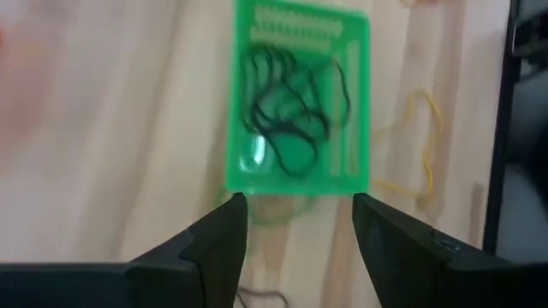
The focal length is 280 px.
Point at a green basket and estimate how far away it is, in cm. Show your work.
Position in the image: (322, 32)
Endpoints: (232, 96), (368, 100)
Size in pixels = sqrt((368 - 232)^2 + (100 - 96)^2) = 136 px
True size ≈ 11.0 cm
Depth = focal length * true size / size in pixels = 280 * 11.0 / 136 = 22.6 cm
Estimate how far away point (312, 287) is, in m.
0.263
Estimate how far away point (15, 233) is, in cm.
20.8
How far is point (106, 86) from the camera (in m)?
0.230
